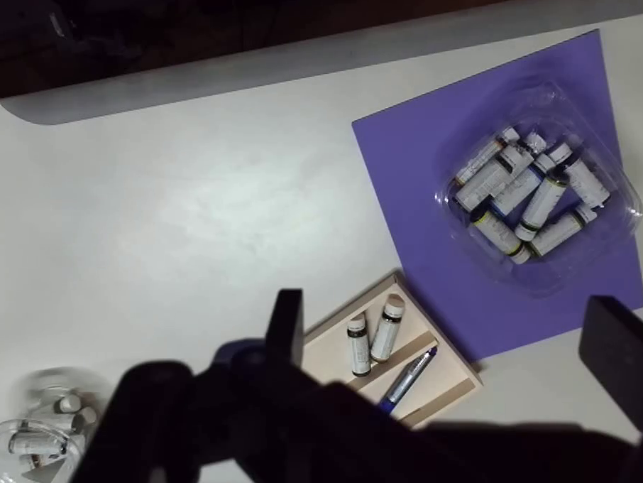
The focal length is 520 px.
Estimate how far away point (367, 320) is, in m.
0.620
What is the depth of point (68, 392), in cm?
66.6
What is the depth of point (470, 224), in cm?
57.7
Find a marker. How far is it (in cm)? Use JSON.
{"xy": [416, 366], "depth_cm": 63.3}
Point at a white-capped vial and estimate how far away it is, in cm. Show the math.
Location: (577, 219)
Edges: (532, 249), (590, 209)
Apparent span = √((590 - 532)² + (249 - 209)²) = 70 px
Real span ≈ 7.4 cm
Distance from the camera = focal length × real span / apparent span = 520 × 7.4 / 70 = 55.0 cm
